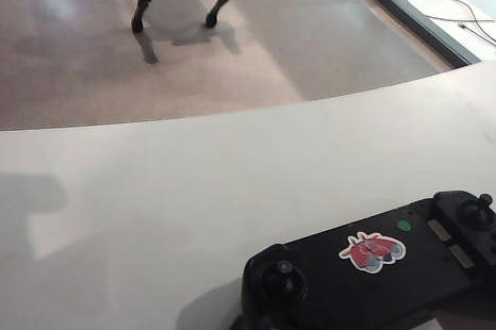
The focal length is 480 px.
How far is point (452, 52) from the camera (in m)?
1.993
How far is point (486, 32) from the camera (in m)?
2.189
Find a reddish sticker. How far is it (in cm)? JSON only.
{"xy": [372, 251], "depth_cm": 35.3}
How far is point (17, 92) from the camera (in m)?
1.495
